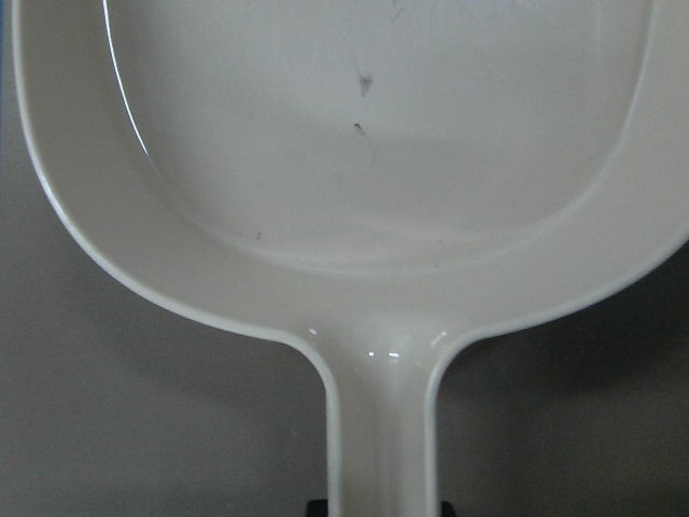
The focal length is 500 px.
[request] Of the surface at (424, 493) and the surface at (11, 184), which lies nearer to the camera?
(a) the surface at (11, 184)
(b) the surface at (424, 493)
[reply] (b)
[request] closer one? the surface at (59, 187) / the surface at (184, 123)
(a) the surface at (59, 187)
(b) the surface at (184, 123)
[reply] (a)
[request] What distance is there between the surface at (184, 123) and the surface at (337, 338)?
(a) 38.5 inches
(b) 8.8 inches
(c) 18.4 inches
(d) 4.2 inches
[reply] (d)
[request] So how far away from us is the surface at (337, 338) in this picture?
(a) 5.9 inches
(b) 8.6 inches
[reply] (a)
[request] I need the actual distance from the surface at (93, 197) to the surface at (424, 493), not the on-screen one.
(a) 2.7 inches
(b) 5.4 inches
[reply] (b)
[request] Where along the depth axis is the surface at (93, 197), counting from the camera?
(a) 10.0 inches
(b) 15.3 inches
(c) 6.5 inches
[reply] (c)
